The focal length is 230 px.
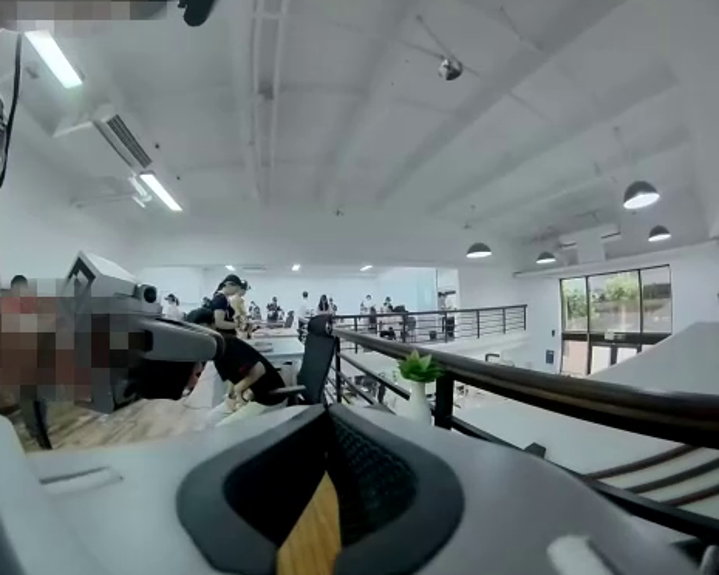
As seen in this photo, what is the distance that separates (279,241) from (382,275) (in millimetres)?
2986

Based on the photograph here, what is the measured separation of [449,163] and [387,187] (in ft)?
4.69

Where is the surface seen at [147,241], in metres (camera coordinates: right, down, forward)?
(-5.094, -1.169, 4.302)

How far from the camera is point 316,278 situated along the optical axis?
20.161ft

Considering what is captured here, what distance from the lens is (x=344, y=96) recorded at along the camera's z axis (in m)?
2.60

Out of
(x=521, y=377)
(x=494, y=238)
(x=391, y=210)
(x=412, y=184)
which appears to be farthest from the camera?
(x=494, y=238)

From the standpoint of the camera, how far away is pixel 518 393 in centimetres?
57.3

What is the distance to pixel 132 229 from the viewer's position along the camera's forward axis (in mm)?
4140

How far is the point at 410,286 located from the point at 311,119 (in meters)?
5.06

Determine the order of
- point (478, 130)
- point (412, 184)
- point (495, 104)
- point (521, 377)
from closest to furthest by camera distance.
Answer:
point (521, 377) < point (495, 104) < point (478, 130) < point (412, 184)

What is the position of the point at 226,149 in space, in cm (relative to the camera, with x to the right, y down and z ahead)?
(-210.4, -229.0, 312.5)

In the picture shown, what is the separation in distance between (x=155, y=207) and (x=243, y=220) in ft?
7.02

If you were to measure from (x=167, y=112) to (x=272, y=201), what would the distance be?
309.3 cm

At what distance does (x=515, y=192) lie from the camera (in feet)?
16.57

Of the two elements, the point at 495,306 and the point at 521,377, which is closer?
the point at 521,377

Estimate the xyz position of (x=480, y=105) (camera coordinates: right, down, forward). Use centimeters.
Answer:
(182.3, -264.6, 279.3)

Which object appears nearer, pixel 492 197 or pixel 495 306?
pixel 492 197

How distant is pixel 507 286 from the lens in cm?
709.6

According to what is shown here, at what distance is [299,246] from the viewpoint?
5.39m

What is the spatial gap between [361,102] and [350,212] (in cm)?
296.1

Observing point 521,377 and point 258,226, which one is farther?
point 258,226

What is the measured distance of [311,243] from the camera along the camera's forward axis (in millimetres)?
5457

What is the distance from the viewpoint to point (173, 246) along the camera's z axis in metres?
4.53
